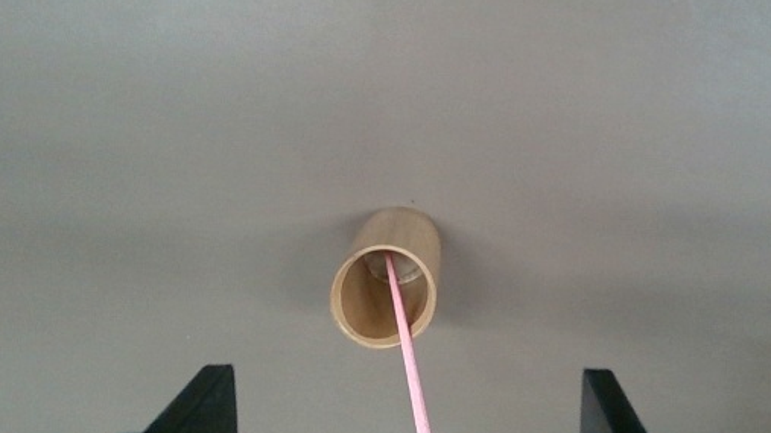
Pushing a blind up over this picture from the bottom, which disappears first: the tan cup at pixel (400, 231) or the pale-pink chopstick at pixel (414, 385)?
the pale-pink chopstick
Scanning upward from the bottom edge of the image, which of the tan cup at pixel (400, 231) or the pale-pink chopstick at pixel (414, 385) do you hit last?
the tan cup
